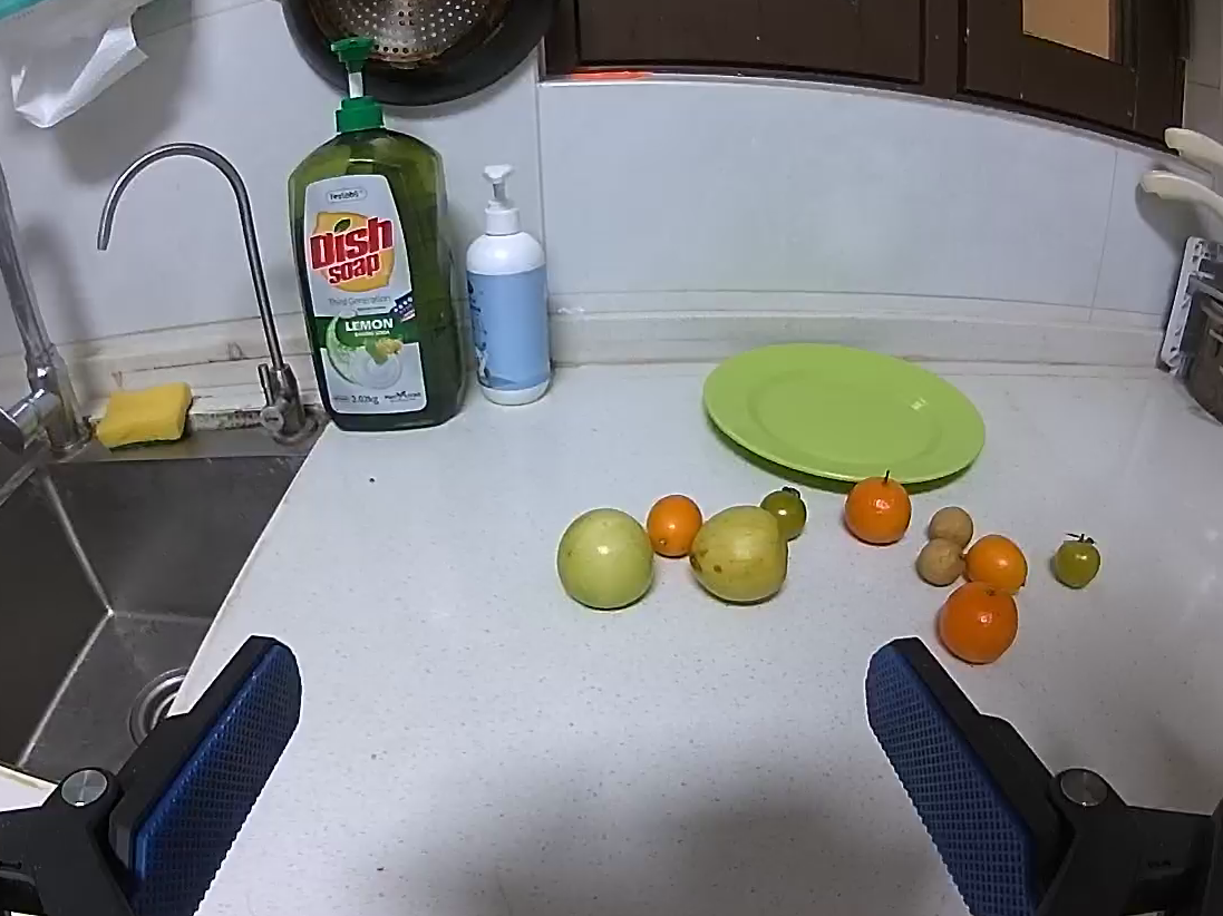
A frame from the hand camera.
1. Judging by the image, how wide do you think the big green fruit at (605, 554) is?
48 mm
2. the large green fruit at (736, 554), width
48 mm
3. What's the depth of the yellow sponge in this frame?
545 mm
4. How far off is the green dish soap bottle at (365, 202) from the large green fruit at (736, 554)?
326 mm
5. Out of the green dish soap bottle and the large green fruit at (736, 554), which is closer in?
the large green fruit
